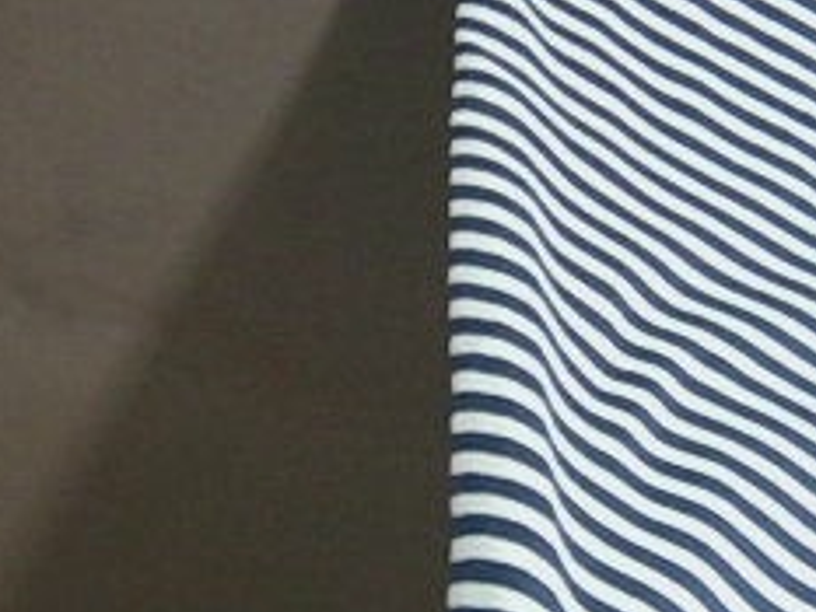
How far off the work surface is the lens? Roughly 29.4cm.
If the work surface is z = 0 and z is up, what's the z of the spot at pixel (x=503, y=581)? Roughly 7.3cm.
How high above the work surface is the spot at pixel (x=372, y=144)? Roughly 0.0cm.
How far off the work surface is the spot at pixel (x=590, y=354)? Roughly 2.7cm.
